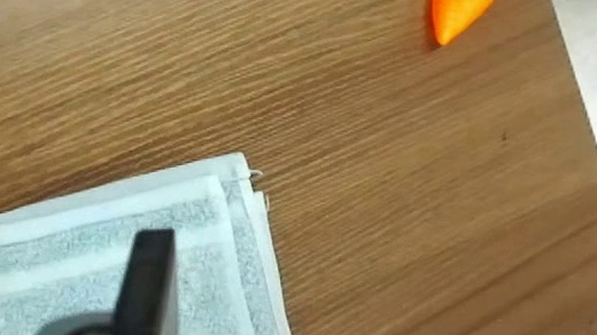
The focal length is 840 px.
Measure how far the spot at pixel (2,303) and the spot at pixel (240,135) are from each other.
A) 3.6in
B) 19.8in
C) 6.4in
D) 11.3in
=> C
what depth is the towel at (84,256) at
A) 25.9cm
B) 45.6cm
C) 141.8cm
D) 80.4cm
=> B
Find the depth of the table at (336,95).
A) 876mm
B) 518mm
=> B
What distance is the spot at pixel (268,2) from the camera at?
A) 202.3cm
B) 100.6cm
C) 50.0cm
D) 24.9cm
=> C
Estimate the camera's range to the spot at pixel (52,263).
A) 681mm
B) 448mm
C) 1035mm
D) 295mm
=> B
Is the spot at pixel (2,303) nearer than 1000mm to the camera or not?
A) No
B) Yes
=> B
